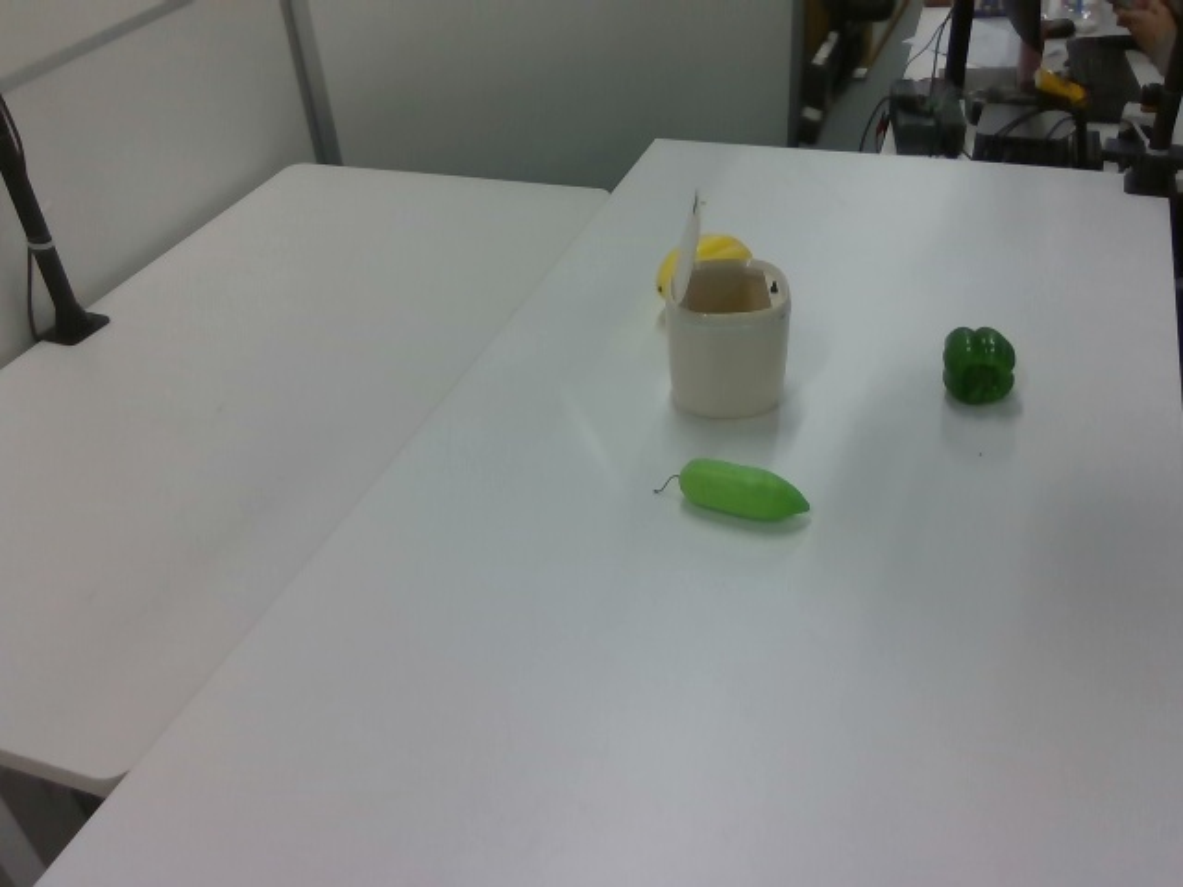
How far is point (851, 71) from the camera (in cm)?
107.6
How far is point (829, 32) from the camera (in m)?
1.03
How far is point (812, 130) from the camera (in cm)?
109.9
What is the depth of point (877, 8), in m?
1.01
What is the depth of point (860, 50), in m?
1.06
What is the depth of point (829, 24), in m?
1.02
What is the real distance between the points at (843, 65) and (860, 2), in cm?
6.3
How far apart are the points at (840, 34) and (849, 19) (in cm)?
1.4
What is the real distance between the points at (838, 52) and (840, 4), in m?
0.04
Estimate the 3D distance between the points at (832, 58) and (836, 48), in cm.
1.2
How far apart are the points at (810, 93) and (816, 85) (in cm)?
2.4
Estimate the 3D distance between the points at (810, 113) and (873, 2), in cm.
12.1
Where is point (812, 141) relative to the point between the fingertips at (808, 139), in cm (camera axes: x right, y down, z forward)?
0.2, 0.4, -0.8
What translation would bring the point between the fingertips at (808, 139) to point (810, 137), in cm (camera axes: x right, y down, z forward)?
-0.1, 0.2, -1.5
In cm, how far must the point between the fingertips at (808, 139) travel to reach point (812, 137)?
1.7
